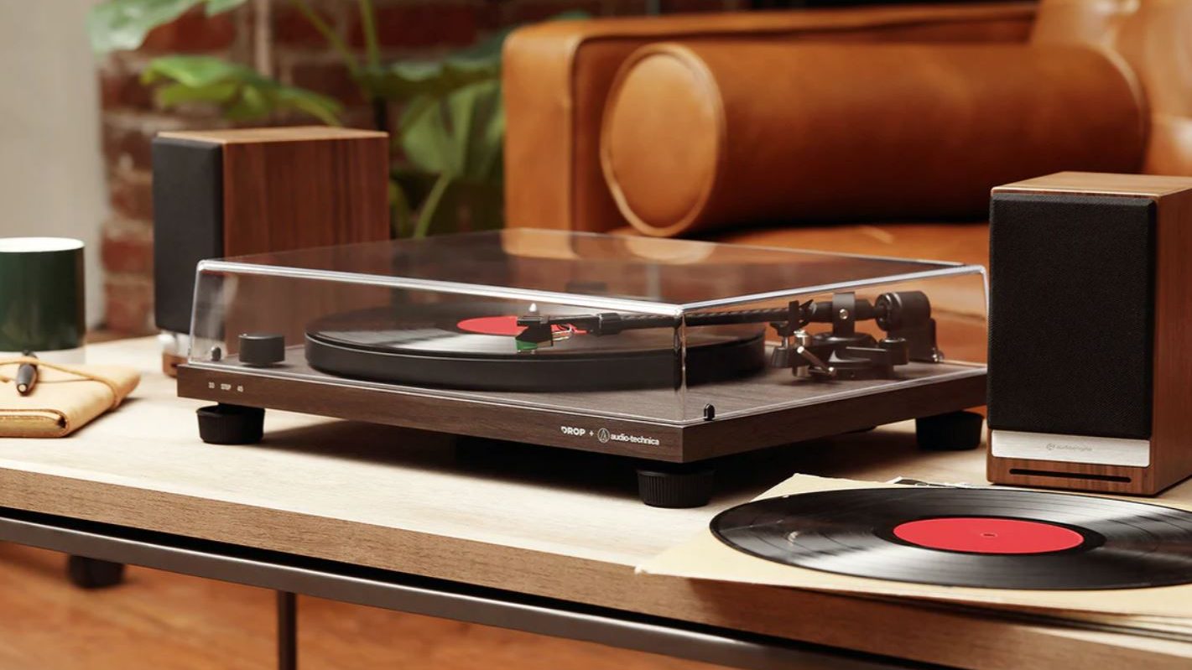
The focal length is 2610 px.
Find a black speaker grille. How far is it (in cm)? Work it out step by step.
Location: (1072, 315)
Edge pixels: (1069, 195), (1074, 434)
Apparent size = √((1074 − 1069)² + (434 − 195)²) = 239 px
Real size ≈ 14.7 cm
Distance from the camera = focal length × real size ÷ apparent size = 2610 × 14.7 ÷ 239 = 160.5 cm
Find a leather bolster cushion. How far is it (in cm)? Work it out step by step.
Location: (854, 127)
Edge pixels: (601, 146), (1140, 112)
Apparent size = √((1140 − 601)² + (146 − 112)²) = 540 px
Real size ≈ 57.2 cm
Distance from the camera = focal length × real size ÷ apparent size = 2610 × 57.2 ÷ 540 = 276.5 cm
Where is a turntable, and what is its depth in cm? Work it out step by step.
Location: (589, 342)
Edge pixels: (195, 336), (982, 366)
Apparent size = √((982 − 195)² + (366 − 336)²) = 788 px
Real size ≈ 51.8 cm
Distance from the camera = focal length × real size ÷ apparent size = 2610 × 51.8 ÷ 788 = 171.6 cm
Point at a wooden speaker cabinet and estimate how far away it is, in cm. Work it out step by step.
Location: (257, 200)
Edge pixels: (155, 239), (387, 155)
Apparent size = √((387 − 155)² + (239 − 155)²) = 247 px
Real size ≈ 19.8 cm
Distance from the camera = focal length × real size ÷ apparent size = 2610 × 19.8 ÷ 247 = 209.2 cm
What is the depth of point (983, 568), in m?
1.368
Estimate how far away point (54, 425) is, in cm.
176.8
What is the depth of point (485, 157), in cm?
334.6
